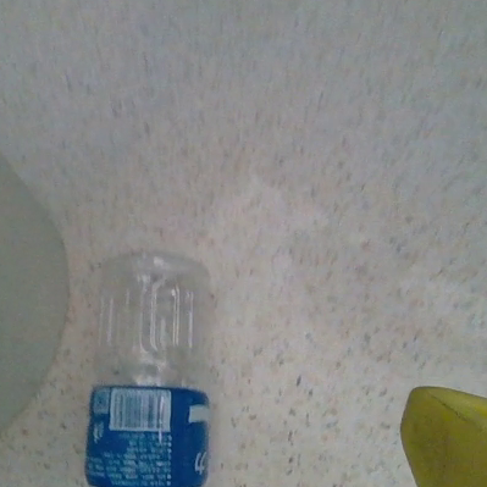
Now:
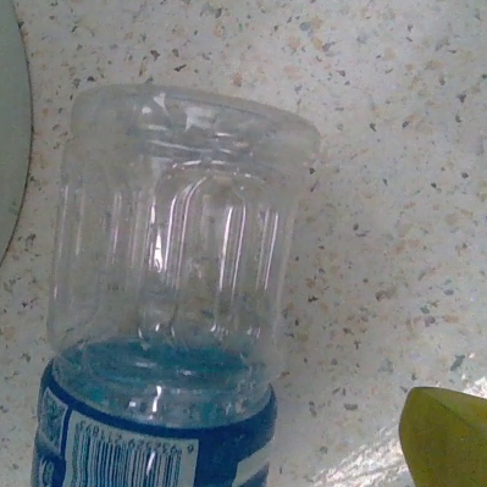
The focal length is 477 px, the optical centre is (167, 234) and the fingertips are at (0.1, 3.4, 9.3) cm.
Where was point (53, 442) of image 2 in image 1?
[103, 408]
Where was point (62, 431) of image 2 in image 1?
[108, 400]
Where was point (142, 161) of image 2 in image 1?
[138, 278]
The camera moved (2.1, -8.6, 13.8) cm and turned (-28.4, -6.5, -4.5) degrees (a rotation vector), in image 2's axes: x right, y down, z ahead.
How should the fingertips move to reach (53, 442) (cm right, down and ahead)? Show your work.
Same point in image 1: (103, 408)
Lens distortion: small
With the camera's turn undone = (103, 408) rotated by (28.4, 6.5, 4.5) degrees = (157, 160)
Disparity in y = 160 - 442 = -282 px
Pixels from centre = 160 - 234 = -74 px
Depth = (focal length · move down - pixels from centre · move ahead) / disparity = (477 · (-8.6) - (-74) · 13.8) / (-282) = (-4102.2 - (-1021.2)) / (-282) = -3081 / (-282) = 10.9 cm
Right of the camera = (x - centre x) · depth / focal length = (53 - 167) · 10.9 / 477 = -2.6 cm
Down from the camera = (y - centre y) · depth / focal length = (442 - 234) · 10.9 / 477 = 4.8 cm
Offset = (right, down, depth) - fingertips = (-2.6, 4.8, 10.9) - (0.1, 3.4, 9.3) = (-2.7, 1.4, 1.6) cm
Between the fingers? no
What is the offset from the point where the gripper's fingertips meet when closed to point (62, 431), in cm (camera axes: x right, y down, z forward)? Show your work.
Same point in image 1: (108, 400)
Lens distortion: small
With the camera's turn undone = (108, 400) rotated by (28.4, 6.5, 4.5) degrees = (162, 154)
Disparity in y = 154 - 431 = -277 px
Pixels from centre = 154 - 234 = -80 px
Depth = (focal length · move down - pixels from centre · move ahead) / disparity = (477 · (-8.6) - (-80) · 13.8) / (-277) = (-4102.2 - (-1104)) / (-277) = -2998.2 / (-277) = 10.8 cm
Right of the camera = (x - centre x) · depth / focal length = (62 - 167) · 10.8 / 477 = -2.4 cm
Down from the camera = (y - centre y) · depth / focal length = (431 - 234) · 10.8 / 477 = 4.5 cm
Offset = (right, down, depth) - fingertips = (-2.4, 4.5, 10.8) - (0.1, 3.4, 9.3) = (-2.5, 1.1, 1.5) cm
Between the fingers? maybe
